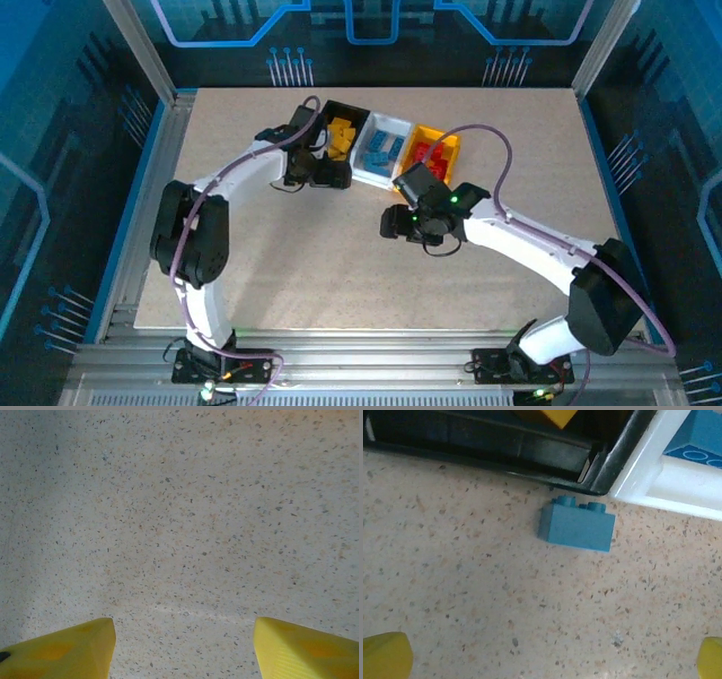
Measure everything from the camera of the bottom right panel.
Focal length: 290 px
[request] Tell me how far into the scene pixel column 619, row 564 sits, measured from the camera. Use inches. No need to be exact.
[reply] 7 in.
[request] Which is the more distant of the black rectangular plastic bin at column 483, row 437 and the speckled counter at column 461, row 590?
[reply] The speckled counter.
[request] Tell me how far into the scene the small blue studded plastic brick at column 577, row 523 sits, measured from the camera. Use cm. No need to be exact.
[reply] 14 cm.
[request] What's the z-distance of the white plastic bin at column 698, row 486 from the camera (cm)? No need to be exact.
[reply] 14 cm.
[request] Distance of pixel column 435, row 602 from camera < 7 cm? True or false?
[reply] False.
